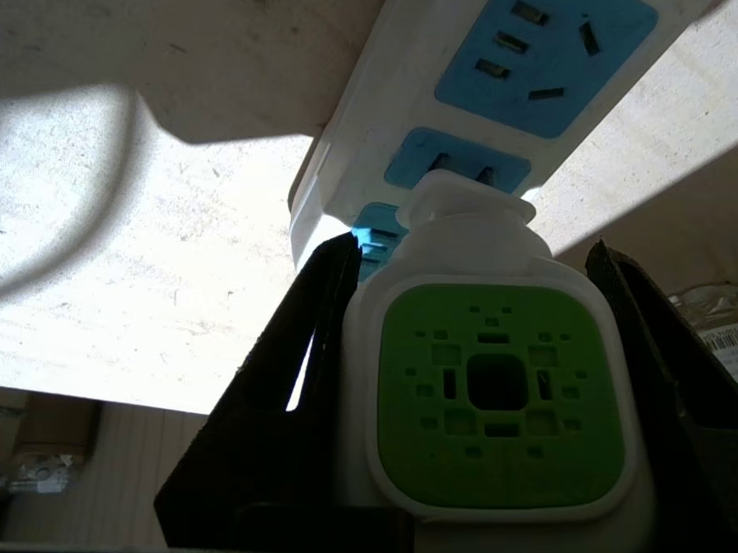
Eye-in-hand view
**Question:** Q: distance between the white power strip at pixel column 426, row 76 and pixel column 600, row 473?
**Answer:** 8.6 cm

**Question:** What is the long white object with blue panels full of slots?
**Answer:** A power strip

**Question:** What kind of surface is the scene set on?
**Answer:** A pale, light-coloured flat surface

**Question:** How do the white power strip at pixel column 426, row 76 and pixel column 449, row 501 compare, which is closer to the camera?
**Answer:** pixel column 449, row 501

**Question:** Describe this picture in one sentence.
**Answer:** A black gripper holds a white device with a green patterned face near a white power strip with blue socket panels, in bright light and strong shadow.

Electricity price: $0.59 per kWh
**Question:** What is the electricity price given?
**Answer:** $0.59 per kWh

